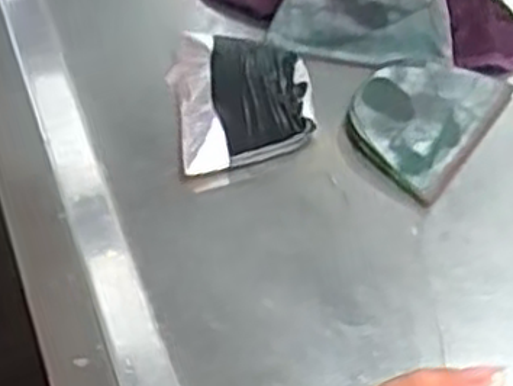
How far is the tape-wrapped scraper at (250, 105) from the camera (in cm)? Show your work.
Opposite edges: (169, 86), (311, 86)
Real size ≈ 6.5 cm
Apparent size = 311 − 169 = 142 px
Focal length ≈ 960 px
Distance = focal length × real size ÷ apparent size = 960 × 6.5 ÷ 142 = 43.9 cm
